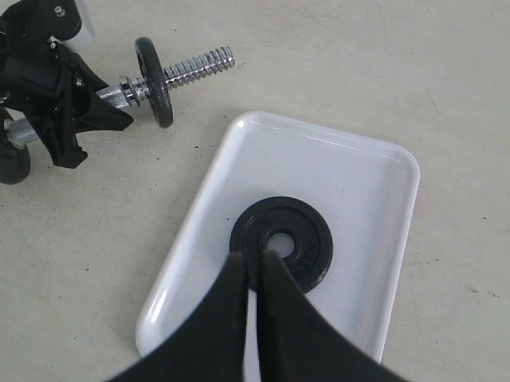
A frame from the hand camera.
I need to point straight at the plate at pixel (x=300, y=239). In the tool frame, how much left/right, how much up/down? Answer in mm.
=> 45 millimetres to the right; 107 millimetres down
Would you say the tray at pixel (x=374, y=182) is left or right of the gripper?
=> right
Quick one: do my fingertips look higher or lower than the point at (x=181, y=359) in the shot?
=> higher
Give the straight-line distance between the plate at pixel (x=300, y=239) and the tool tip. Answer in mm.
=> 242 millimetres
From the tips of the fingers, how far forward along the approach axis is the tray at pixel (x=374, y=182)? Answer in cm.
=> 25.8 centimetres
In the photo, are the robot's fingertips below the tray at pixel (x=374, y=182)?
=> yes
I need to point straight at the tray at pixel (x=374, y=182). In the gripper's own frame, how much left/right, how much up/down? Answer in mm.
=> 122 millimetres to the right; 70 millimetres down
